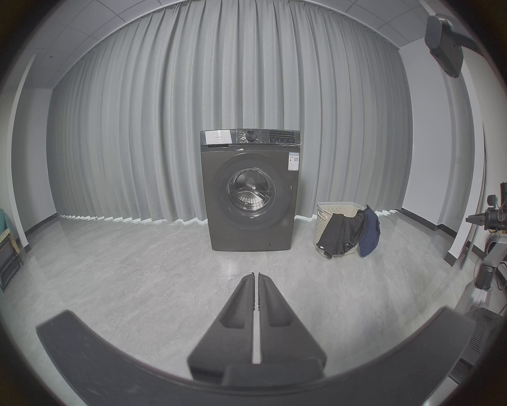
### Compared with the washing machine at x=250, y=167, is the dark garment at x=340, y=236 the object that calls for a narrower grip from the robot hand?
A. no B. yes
B

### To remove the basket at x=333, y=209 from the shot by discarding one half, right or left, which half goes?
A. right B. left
A

